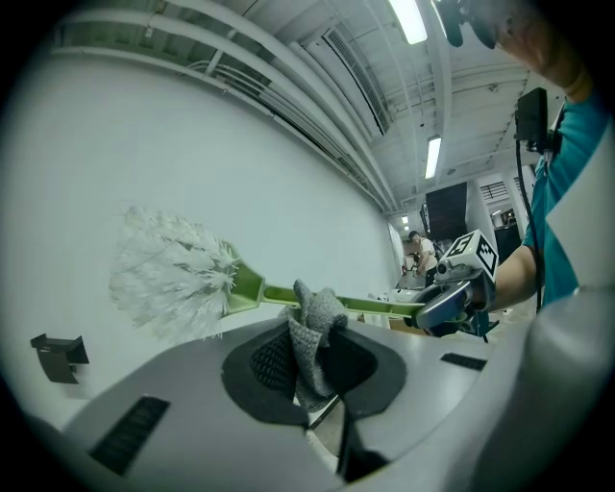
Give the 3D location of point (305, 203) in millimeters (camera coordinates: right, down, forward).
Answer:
(-11, -338, 1134)

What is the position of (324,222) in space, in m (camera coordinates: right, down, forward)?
(0.163, -0.209, 1.302)

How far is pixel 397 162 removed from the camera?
6.871ft

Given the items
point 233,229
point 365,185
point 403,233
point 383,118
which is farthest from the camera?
point 403,233

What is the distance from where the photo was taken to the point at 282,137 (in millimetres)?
1098

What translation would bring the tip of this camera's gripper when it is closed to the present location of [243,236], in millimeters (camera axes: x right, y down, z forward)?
(-314, -95, 562)

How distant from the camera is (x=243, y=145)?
762 millimetres

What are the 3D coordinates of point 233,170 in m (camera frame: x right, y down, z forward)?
(-0.392, -0.406, 0.687)

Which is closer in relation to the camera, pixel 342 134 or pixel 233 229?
pixel 233 229

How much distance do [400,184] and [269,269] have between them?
332.6cm

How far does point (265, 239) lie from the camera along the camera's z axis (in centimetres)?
77.3

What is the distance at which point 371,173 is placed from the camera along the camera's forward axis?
6.418 feet

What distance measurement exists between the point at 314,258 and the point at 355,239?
0.926 meters

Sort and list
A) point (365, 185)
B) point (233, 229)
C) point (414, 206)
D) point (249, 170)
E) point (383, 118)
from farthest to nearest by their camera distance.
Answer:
1. point (414, 206)
2. point (365, 185)
3. point (383, 118)
4. point (249, 170)
5. point (233, 229)

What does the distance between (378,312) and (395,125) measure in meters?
2.305

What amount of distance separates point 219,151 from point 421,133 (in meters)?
2.477

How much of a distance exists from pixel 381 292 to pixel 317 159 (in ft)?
7.243

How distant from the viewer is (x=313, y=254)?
1076 millimetres

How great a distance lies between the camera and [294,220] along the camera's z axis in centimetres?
99.2

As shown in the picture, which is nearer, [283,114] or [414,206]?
[283,114]

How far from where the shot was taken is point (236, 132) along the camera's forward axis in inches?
28.84

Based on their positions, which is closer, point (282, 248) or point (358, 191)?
point (282, 248)

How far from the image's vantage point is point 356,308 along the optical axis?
13.3cm

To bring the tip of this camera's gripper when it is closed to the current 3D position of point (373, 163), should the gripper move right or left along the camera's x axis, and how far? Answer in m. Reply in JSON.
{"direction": "right", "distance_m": 0.898}

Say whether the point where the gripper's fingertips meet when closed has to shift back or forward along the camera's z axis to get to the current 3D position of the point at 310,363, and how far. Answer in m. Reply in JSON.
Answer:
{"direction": "back", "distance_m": 0.031}

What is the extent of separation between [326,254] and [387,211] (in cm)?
346.3

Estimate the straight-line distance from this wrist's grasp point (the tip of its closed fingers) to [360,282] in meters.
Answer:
1.734
